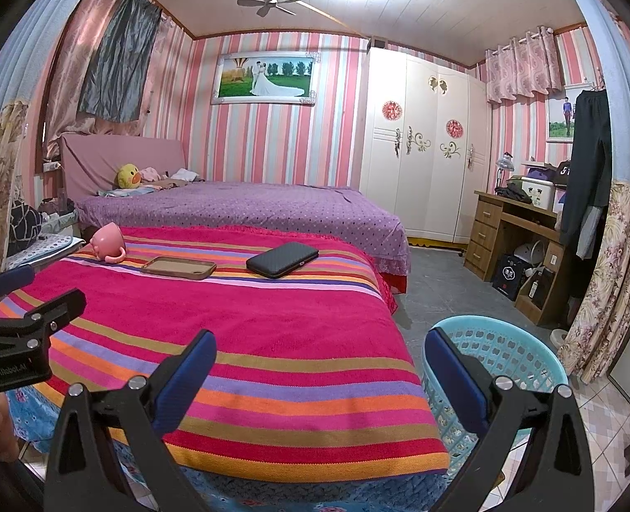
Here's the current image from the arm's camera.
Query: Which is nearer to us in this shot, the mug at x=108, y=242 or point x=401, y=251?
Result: mug at x=108, y=242
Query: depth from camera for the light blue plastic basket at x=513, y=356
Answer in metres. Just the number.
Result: 0.323
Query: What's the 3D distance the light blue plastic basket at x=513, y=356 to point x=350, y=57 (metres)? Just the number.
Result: 3.461
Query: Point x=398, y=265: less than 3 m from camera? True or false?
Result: True.
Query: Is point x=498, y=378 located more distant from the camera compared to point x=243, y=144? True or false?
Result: False.
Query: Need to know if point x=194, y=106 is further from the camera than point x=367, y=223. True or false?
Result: True.
